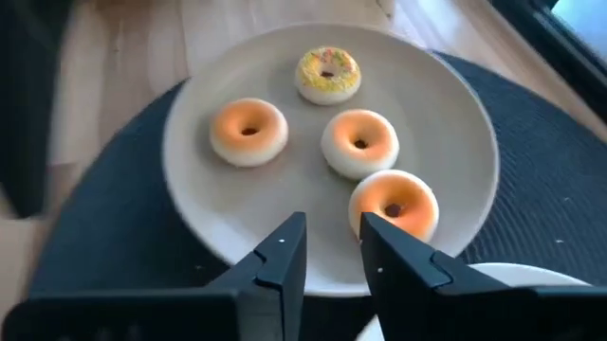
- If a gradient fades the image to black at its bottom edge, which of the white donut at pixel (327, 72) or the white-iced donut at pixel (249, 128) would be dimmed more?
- the white-iced donut
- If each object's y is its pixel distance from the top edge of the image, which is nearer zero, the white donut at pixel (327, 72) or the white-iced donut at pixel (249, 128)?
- the white donut
